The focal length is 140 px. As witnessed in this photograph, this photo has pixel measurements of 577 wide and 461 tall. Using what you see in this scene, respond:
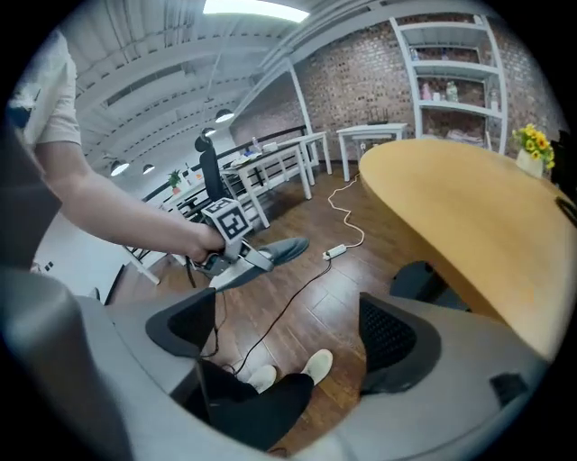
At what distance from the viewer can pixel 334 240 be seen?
1.34m

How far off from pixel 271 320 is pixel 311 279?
0.46 metres

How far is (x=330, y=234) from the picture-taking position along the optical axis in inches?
56.15

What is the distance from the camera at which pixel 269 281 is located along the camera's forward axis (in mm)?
1224

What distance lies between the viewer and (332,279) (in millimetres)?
1024

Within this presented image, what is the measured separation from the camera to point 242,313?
1029mm

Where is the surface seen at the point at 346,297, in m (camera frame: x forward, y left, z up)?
(0.872, -0.417, -0.507)

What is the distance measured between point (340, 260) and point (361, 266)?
18.5 centimetres

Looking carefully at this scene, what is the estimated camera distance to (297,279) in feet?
3.74

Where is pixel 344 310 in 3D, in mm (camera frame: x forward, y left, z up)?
(810, -386, -571)

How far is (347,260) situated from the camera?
1.10m

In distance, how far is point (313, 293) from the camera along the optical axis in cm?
98.7

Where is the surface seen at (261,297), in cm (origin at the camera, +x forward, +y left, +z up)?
(110.8, 23.5, -62.1)

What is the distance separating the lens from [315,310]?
88.2cm
